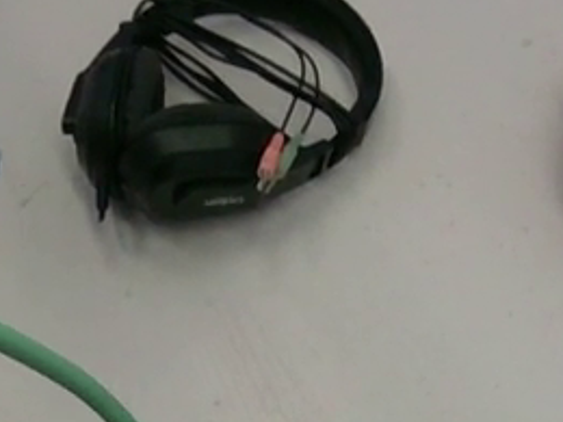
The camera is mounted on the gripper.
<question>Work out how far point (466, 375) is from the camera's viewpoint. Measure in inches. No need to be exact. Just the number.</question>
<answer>18</answer>
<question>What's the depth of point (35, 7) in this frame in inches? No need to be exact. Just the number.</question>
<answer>24</answer>
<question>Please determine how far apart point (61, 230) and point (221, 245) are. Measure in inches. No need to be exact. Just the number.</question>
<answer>4</answer>
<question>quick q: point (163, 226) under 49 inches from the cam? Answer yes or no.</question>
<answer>Yes.</answer>
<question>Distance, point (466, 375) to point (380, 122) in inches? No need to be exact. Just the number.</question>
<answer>7</answer>
